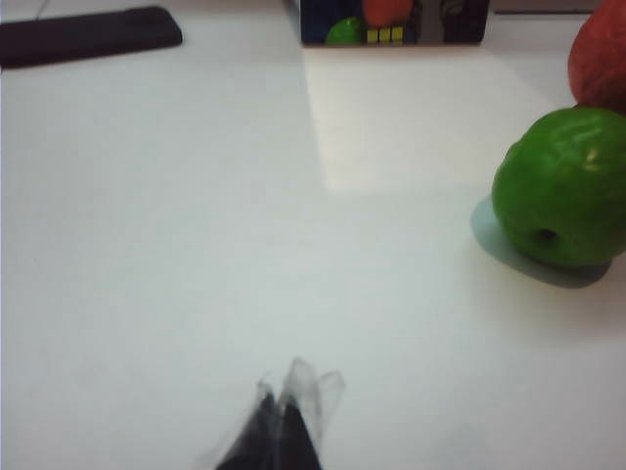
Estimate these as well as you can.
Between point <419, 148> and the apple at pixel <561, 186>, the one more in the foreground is the apple at pixel <561, 186>.
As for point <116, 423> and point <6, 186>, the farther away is point <6, 186>.
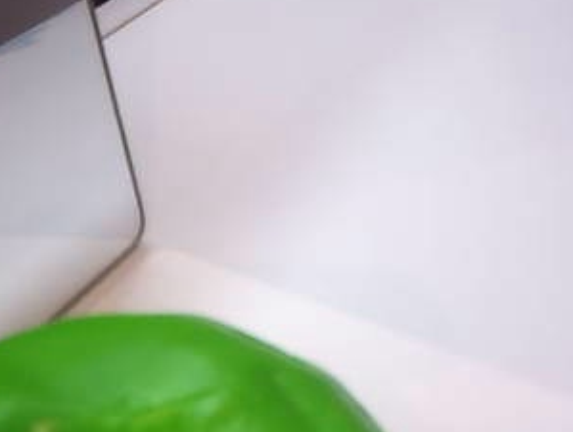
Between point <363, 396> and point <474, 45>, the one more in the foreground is point <363, 396>.
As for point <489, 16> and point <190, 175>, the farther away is point <489, 16>.
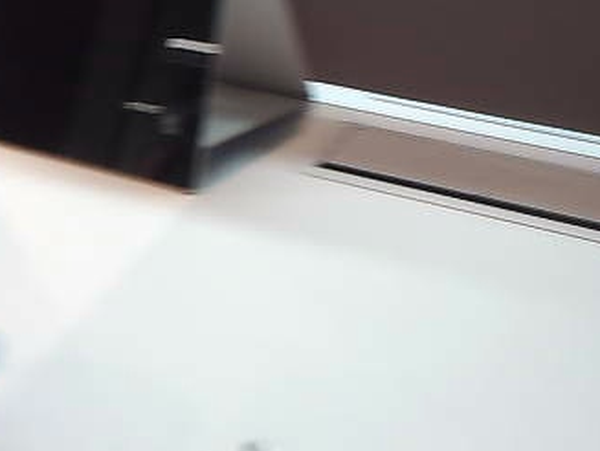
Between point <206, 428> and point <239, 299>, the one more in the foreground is point <206, 428>.
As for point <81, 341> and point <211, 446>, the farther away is point <81, 341>.
